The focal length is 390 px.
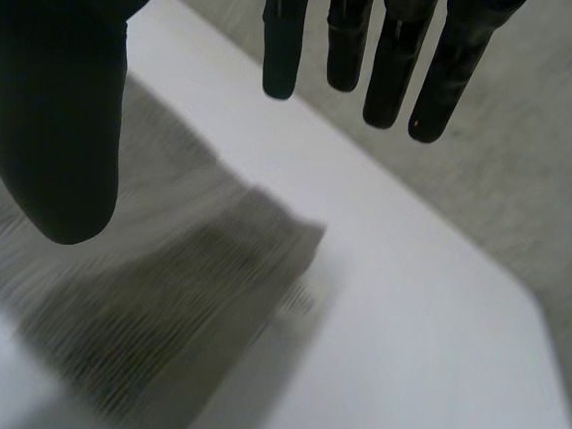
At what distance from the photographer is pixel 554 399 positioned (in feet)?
1.230

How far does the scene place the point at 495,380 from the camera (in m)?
0.333

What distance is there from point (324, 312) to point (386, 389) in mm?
60

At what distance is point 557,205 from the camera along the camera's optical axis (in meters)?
0.528

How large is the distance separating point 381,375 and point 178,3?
0.657 meters

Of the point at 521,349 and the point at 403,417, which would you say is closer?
the point at 403,417

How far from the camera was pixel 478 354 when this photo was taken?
34.8 centimetres

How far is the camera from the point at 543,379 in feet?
1.292

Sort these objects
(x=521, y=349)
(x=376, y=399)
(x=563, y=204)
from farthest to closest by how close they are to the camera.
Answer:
(x=563, y=204), (x=521, y=349), (x=376, y=399)

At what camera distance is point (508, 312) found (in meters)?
0.466

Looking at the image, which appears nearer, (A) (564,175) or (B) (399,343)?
(B) (399,343)

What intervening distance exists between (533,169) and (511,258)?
131 millimetres

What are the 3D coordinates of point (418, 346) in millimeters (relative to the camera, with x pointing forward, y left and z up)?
(303, -101, -100)

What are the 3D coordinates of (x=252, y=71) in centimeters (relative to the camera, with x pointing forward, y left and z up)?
(60.5, 5.3, 22.4)

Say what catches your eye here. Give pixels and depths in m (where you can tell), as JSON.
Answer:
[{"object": "grey ribbed terry towel", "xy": [191, 295]}, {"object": "white smooth table", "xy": [408, 344], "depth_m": 0.297}]

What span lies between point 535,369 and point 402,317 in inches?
7.52

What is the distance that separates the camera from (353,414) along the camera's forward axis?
220 mm

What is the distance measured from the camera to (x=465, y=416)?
275 mm
